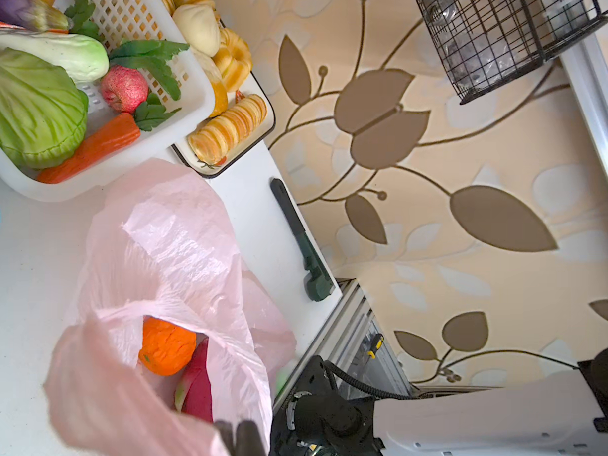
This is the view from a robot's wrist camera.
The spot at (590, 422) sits 12.7 inches from the camera.
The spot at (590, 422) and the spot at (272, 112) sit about 22.2 inches from each other.
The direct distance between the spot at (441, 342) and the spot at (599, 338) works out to 8.6 inches.
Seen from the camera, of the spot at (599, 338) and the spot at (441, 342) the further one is the spot at (441, 342).
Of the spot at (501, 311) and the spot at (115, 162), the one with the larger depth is the spot at (501, 311).
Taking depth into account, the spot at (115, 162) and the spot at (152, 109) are 5.4 inches apart.
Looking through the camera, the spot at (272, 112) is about 25.4 inches away.
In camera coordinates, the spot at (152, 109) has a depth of 15.4 inches.
